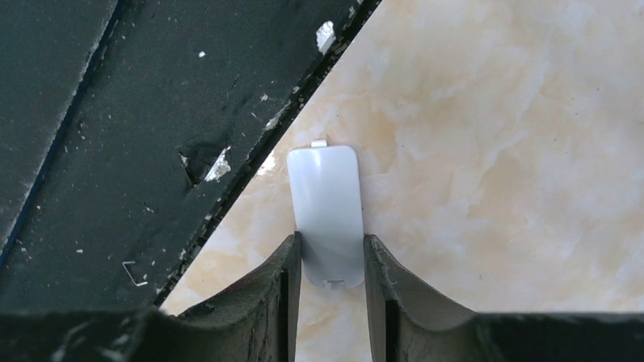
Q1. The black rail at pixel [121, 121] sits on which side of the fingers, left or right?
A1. Left.

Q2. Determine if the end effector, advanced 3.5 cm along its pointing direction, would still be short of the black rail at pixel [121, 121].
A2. No.

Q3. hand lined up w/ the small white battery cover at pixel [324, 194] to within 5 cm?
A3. Yes.

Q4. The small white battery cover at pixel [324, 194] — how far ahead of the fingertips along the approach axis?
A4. Around 1.0 cm.

